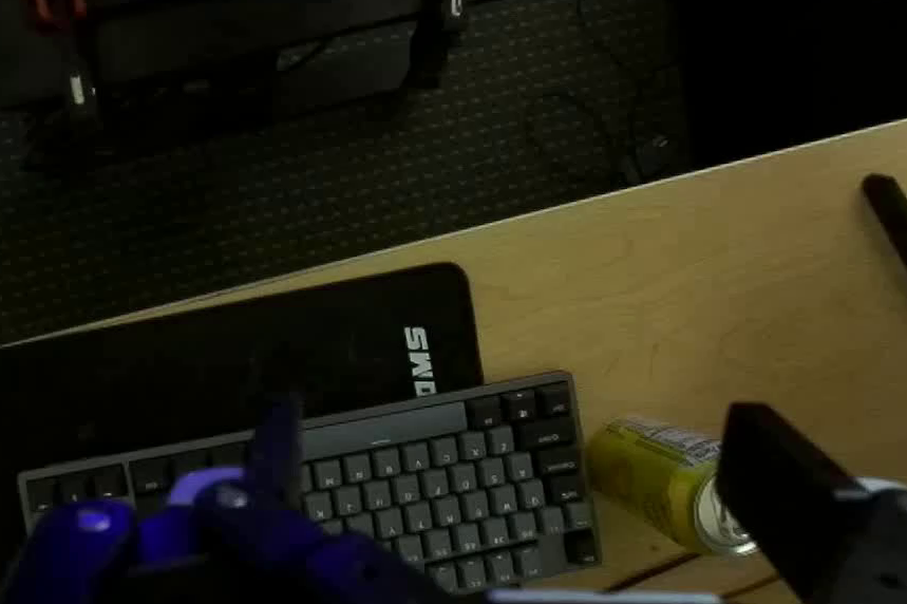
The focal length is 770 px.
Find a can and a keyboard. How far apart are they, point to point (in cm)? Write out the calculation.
Can: pixel (653, 460), depth ≈ 47.2 cm
Keyboard: pixel (441, 473), depth ≈ 50.5 cm
Difference across the image ≈ 12.6 cm
Depth difference = 50.5 - 47.2 = 3.3 cm
Total distance = sqrt(difference across the image^2 + depth difference^2) = sqrt(12.6^2 + 3.3^2) = 13.0 cm
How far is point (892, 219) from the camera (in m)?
0.558
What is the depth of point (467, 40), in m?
1.333
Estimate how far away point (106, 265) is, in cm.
127.8
